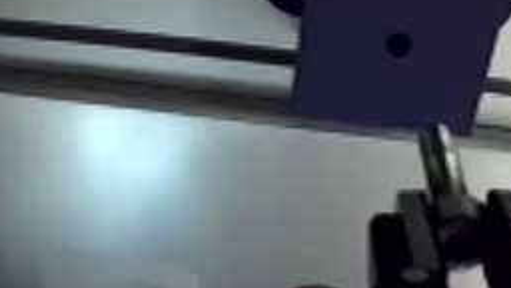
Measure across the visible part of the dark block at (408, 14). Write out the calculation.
Physical size: about 7.4 cm
Edge pixels: (303, 2), (499, 25)
Size in the image = sqrt((499 - 303)^2 + (25 - 2)^2) = 197 px
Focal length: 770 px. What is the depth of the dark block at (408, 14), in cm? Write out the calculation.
Depth = focal length * physical size / size in the image = 770 * 7.4 / 197 = 28.9 cm
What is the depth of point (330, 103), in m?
0.301
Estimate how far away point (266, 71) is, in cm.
37.6
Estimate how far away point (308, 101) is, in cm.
30.1
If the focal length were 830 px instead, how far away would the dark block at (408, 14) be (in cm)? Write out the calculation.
Depth = focal length * physical size / size in the image = 830 * 7.4 / 197 = 31.2 cm
